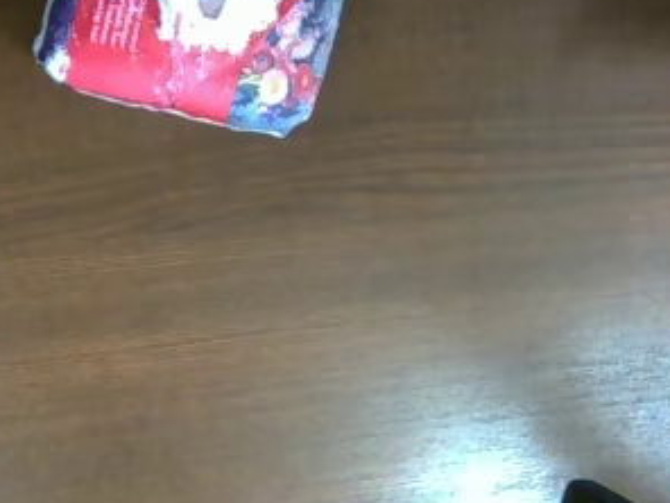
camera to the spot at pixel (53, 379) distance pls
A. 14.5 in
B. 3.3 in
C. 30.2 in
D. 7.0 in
A
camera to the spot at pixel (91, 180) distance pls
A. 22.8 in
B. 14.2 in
B
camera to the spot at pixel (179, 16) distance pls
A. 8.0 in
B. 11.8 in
B
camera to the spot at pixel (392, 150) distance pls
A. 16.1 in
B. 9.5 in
A
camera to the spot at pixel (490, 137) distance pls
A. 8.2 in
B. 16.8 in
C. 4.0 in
B
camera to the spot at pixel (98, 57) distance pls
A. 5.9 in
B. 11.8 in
B
